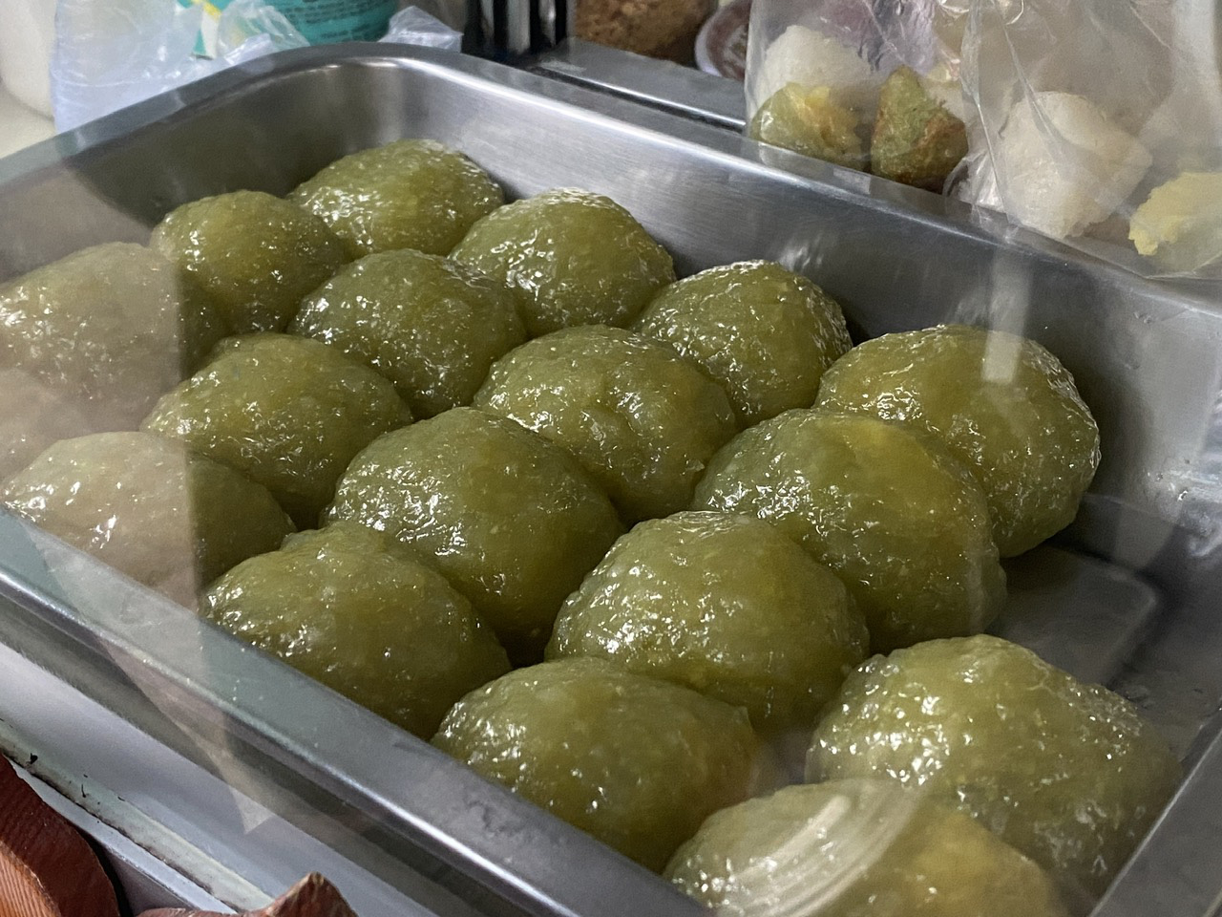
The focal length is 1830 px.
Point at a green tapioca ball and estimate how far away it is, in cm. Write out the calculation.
Location: (1004, 749)
Edge pixels: (840, 693), (1162, 803)
Span in the image = sqrt((1162 - 840)^2 + (803 - 693)^2) = 340 px
Actual span: about 7.0 cm
Depth = focal length * actual span / span in the image = 1830 * 7.0 / 340 = 37.7 cm
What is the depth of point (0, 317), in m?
0.497
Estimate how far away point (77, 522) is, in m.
0.435
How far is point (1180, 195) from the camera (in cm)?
47.6
